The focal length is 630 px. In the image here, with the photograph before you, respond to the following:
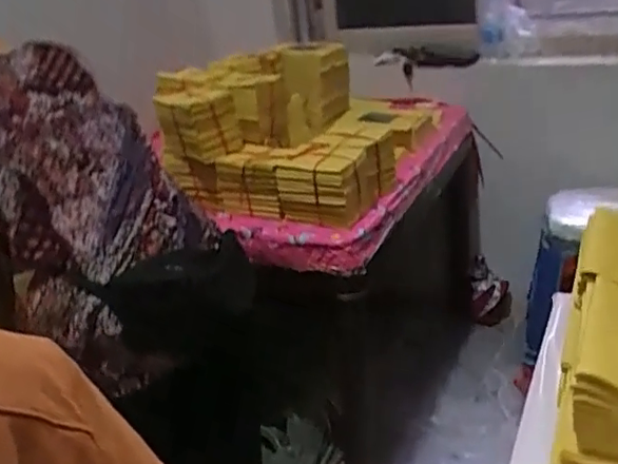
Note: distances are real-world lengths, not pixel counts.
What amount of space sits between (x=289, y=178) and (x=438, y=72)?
3.900 ft

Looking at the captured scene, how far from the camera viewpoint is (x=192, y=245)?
1.057 metres

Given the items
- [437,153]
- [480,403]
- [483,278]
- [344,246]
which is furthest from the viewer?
[483,278]

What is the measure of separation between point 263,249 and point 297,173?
0.194m

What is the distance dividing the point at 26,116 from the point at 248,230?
24.24 inches

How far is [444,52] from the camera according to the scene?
96.53 inches

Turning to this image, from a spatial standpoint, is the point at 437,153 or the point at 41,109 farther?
the point at 437,153

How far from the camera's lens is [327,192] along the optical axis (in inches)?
53.73

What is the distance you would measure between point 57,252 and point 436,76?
176.4 centimetres

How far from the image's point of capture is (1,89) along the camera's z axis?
974 millimetres

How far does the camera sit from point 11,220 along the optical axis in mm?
942

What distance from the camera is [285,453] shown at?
183.8 cm

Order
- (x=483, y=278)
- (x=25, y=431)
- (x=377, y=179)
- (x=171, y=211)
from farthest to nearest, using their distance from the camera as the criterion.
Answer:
(x=483, y=278), (x=377, y=179), (x=171, y=211), (x=25, y=431)

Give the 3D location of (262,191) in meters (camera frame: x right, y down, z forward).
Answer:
(-0.109, -0.094, 1.462)

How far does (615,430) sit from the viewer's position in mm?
536

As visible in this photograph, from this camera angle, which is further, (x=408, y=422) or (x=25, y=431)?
(x=408, y=422)

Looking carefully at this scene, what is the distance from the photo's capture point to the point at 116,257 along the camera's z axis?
0.943m

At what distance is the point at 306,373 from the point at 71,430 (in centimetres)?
182.7

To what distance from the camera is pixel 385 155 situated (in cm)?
146.8

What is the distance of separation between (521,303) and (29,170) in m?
1.969

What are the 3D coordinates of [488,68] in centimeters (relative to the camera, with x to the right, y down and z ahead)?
(61.1, -55.7, 214.0)

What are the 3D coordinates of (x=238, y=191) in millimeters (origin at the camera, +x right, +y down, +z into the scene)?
(-165, -96, 1482)
